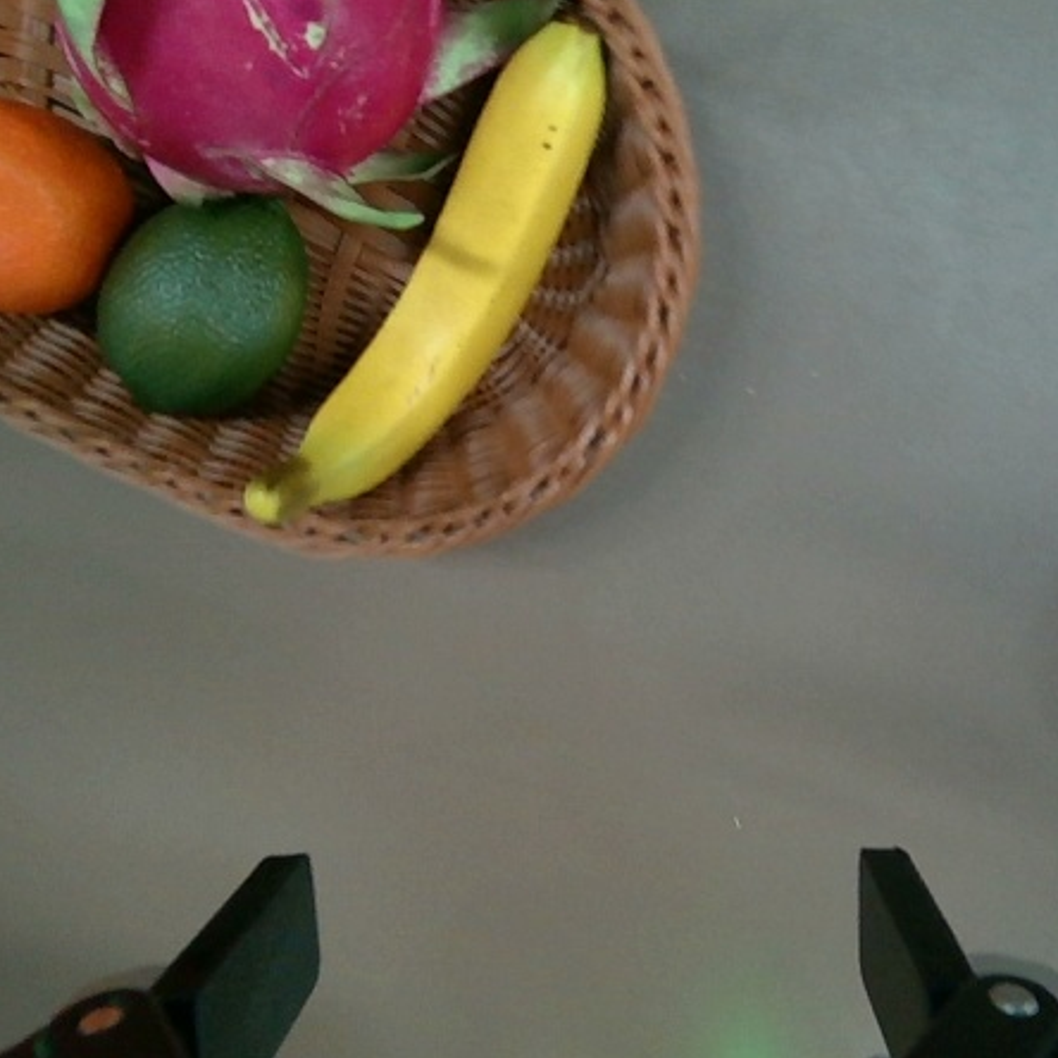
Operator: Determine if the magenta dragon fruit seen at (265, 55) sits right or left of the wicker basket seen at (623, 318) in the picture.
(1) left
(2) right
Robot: 1
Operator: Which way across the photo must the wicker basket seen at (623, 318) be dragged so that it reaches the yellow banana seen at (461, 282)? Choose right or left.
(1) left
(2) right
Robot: 1
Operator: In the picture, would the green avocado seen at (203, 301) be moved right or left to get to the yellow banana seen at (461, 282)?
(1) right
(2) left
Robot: 1
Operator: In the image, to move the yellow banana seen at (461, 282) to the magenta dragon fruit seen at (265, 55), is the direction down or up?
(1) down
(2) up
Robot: 2
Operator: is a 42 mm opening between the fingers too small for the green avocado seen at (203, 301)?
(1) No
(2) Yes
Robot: 2
